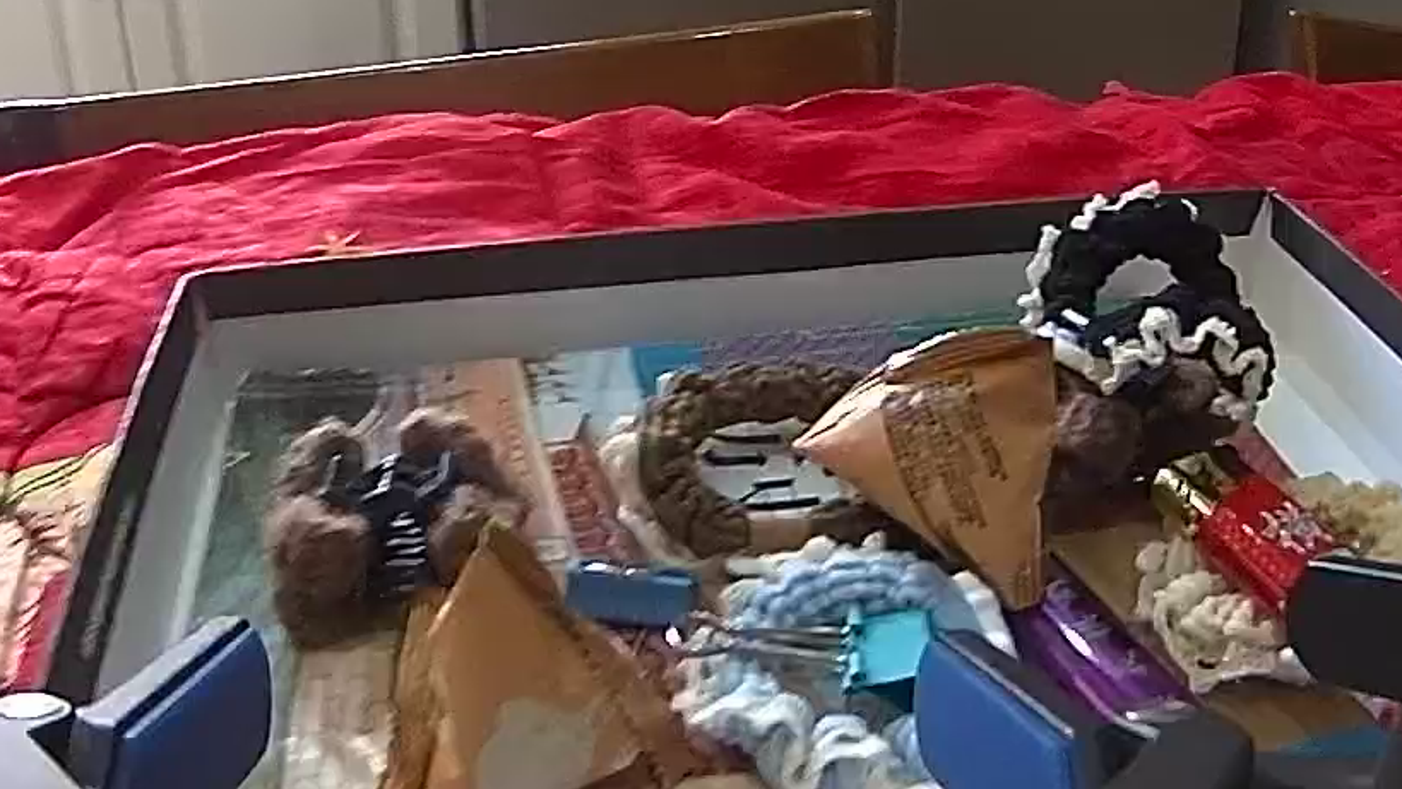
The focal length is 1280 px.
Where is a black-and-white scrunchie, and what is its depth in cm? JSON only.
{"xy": [1118, 346], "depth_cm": 25.4}
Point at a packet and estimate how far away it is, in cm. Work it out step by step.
Location: (938, 438)
Edges: (911, 528), (1048, 344)
Apparent size = √((1048 - 911)² + (528 - 344)²) = 229 px
Physical size ≈ 4.5 cm
Depth = focal length · physical size / apparent size = 1280 · 4.5 / 229 = 25.2 cm
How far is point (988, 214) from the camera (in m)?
0.346
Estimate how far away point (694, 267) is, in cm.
34.2
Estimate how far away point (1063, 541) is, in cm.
27.2
